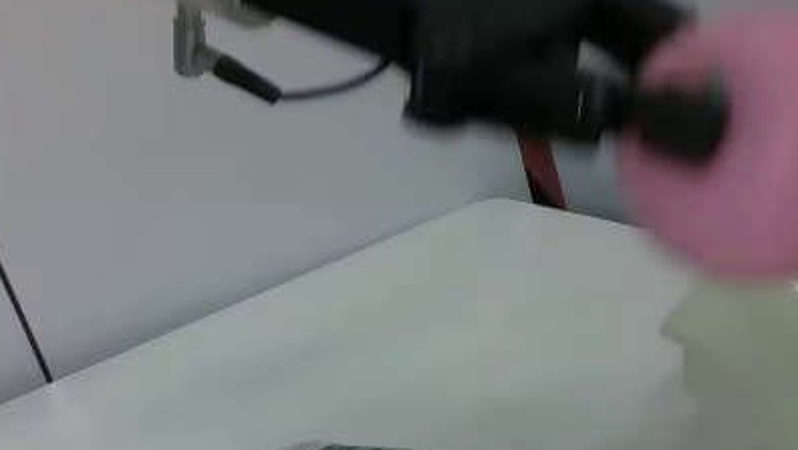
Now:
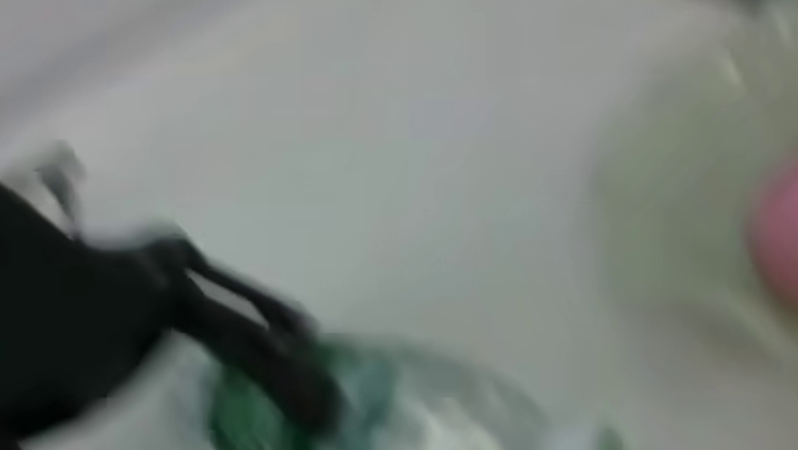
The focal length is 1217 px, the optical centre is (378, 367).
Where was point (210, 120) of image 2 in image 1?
[305, 360]
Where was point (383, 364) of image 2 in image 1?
out of view
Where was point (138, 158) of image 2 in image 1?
[235, 387]
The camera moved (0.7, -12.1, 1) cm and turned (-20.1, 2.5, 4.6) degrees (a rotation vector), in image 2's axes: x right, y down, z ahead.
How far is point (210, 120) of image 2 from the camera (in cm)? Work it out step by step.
Same point in image 1: (305, 360)
Lens distortion: small
With the camera's turn undone = (305, 360) rotated by (20.1, -2.5, -4.6) degrees = (226, -78)
Shift in y = -78 - 120 = -198 px
Pixels from centre = -78 - 367 = -445 px
Depth = (focal length * move down - pixels from centre * move ahead) / shift = (1217 * (-12.1) - (-445) * 1) / (-198) = (-14725.7 - (-445)) / (-198) = -14280.7 / (-198) = 72.1 cm
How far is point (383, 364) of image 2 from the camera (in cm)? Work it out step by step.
Same point in image 1: out of view, so can't triangulate
Estimated depth: about 42.3 cm
